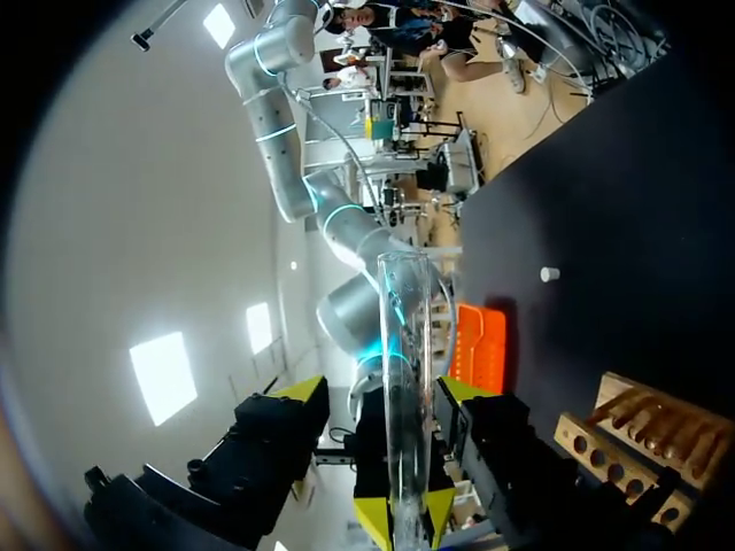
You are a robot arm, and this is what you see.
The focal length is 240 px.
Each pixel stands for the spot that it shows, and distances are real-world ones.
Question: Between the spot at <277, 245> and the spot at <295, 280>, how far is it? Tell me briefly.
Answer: Straight line: 96 cm.

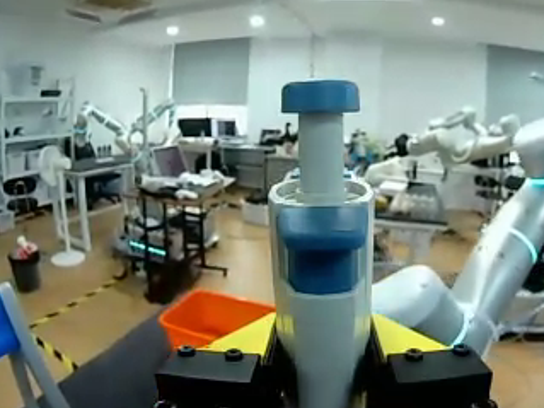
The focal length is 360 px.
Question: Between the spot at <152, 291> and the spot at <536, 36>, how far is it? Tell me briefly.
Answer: Straight line: 496 cm.

